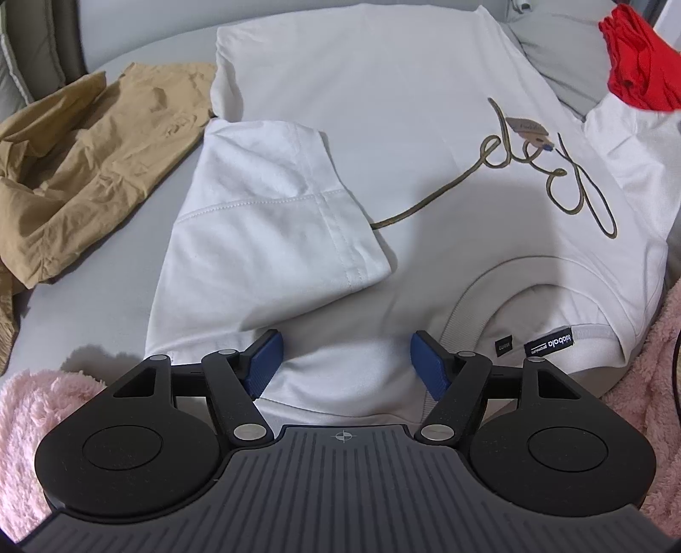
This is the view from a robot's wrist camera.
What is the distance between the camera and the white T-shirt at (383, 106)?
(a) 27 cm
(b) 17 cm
(a)
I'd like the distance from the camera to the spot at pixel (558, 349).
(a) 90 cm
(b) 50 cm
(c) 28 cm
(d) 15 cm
(d)
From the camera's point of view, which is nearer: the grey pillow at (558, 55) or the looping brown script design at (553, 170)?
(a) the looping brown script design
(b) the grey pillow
(a)
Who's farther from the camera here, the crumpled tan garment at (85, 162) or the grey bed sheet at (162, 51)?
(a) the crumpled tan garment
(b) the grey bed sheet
(b)
